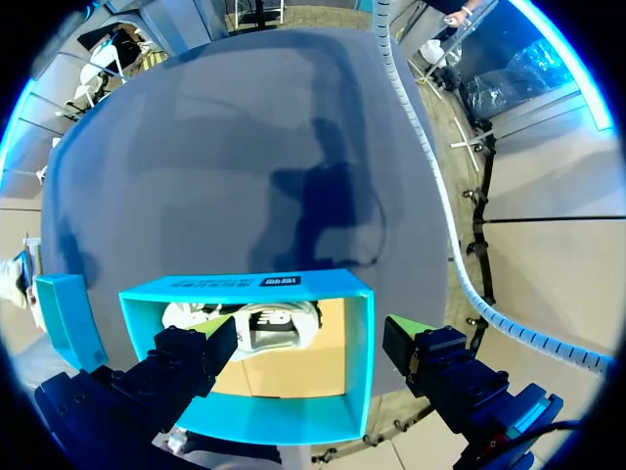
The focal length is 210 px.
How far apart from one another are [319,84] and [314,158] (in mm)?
184

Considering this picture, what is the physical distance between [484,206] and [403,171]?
4.335 feet

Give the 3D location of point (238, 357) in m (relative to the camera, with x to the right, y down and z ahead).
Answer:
(-0.106, 0.171, 0.251)

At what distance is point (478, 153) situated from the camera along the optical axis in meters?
1.220

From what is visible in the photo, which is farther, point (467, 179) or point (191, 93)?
point (467, 179)

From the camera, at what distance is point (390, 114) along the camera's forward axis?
36.2 centimetres

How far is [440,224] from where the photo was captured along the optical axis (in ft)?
1.225

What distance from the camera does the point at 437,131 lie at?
3.884ft

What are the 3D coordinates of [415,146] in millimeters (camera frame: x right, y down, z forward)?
(219, -197, 366)

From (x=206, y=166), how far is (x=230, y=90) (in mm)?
189

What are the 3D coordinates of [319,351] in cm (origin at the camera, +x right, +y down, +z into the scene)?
(1.5, 21.7, 36.3)

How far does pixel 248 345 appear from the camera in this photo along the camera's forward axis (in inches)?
9.63

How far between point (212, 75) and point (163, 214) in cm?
35.0

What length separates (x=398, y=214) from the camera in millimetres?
368

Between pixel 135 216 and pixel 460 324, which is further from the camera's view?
pixel 460 324

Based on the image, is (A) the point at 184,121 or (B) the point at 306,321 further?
(A) the point at 184,121

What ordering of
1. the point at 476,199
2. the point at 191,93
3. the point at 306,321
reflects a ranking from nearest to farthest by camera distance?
the point at 306,321, the point at 191,93, the point at 476,199

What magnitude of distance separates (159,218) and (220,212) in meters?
0.148

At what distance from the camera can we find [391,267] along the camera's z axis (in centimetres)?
37.0

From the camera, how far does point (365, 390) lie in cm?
23.0

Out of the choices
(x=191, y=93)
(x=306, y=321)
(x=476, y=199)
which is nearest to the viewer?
(x=306, y=321)

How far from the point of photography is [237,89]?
0.344 meters

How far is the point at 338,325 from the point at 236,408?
0.295 meters
